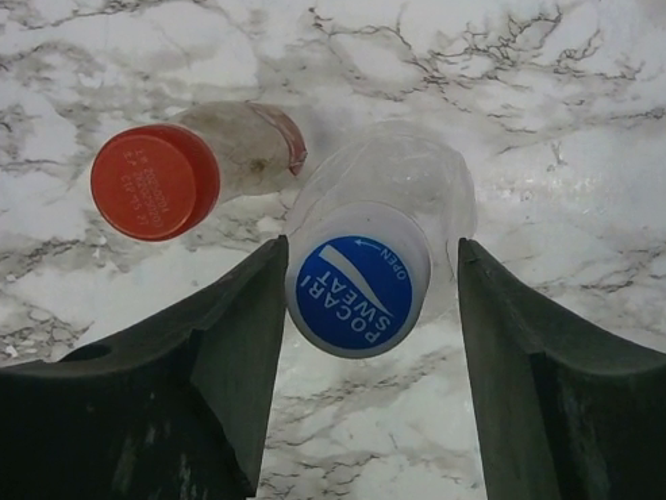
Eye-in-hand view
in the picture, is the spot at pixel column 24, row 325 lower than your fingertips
Yes.

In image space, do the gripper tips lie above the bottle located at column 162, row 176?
No.

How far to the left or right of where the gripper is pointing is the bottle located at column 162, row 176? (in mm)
Just about 72 mm to the left.

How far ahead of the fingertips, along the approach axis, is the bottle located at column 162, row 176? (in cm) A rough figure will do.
Close to 4 cm.

